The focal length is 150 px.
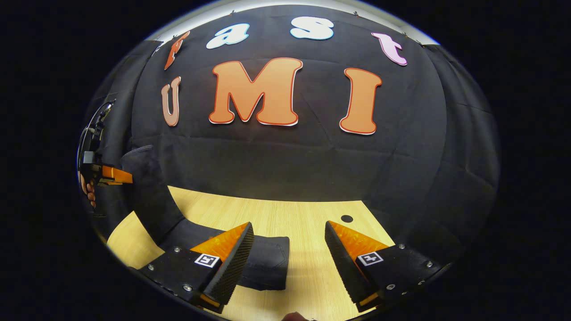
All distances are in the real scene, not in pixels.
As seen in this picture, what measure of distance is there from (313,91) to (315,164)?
0.314 meters

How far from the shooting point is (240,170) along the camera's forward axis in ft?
1.957

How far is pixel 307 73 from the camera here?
0.409 meters

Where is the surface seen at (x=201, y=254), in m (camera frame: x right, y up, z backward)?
(-0.060, -0.072, -0.069)

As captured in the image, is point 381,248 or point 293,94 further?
point 293,94

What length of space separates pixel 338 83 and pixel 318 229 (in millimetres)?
598

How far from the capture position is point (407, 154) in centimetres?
46.9

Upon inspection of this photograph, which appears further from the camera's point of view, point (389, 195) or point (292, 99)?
point (389, 195)

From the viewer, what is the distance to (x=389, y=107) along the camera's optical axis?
419mm

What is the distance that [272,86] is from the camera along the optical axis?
440mm

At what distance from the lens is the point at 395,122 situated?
43.6cm

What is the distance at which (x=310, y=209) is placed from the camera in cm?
57.6

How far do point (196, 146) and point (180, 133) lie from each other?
0.131 metres

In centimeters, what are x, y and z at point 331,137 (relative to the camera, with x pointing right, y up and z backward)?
(16.5, 11.1, -50.0)

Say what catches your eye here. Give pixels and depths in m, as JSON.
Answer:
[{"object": "pale table", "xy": [303, 209], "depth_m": 0.571}, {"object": "dark cloth wall", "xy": [312, 151], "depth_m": 0.530}]

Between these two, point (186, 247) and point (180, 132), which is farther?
point (180, 132)

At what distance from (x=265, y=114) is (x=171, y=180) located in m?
0.741

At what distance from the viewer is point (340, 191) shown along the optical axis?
58.9cm
